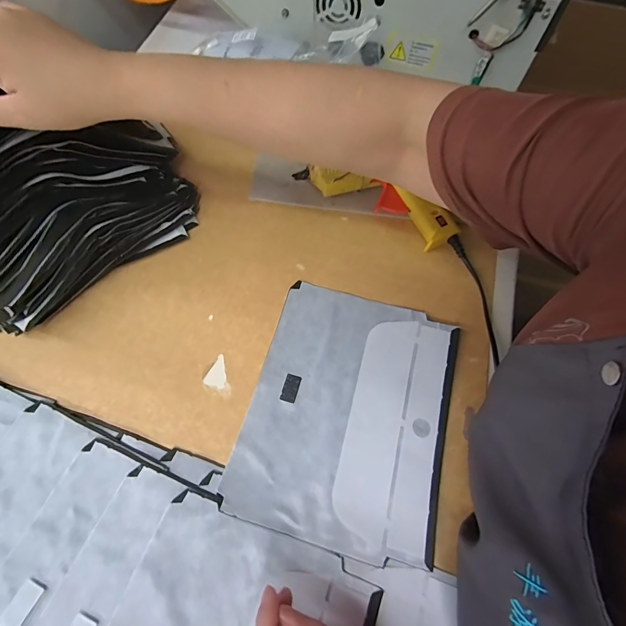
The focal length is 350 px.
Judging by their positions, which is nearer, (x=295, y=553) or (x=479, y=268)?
(x=295, y=553)

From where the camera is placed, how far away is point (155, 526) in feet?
1.02

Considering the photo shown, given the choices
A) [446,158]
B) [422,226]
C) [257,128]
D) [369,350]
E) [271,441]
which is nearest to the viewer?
[446,158]

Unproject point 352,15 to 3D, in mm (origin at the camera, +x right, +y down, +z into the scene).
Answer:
(63, -484, 576)

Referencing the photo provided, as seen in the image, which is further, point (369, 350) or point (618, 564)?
point (369, 350)

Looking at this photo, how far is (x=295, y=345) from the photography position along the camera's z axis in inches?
15.56

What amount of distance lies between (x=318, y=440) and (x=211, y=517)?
11.7 cm

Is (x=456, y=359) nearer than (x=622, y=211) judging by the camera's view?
No

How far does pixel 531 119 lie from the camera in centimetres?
22.0

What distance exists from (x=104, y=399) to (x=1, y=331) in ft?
0.46

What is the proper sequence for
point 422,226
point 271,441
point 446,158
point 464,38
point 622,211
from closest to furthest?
point 622,211 → point 446,158 → point 271,441 → point 422,226 → point 464,38

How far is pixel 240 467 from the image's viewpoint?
34.1 cm

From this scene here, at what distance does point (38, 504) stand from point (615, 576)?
43.2 centimetres

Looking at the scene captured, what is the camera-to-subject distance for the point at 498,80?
608 mm

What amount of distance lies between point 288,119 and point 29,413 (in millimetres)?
373

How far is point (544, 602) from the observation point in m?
0.20

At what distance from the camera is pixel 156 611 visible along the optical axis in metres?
0.28

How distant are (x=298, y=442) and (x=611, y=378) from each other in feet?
0.83

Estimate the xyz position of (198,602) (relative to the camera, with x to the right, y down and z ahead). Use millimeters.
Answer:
(-94, 238, 291)

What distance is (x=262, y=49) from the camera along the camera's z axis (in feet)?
1.90

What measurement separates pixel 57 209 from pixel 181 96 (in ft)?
0.70

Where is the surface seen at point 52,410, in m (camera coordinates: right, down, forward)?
(-0.262, 0.098, 0.356)

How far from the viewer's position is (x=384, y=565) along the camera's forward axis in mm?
306
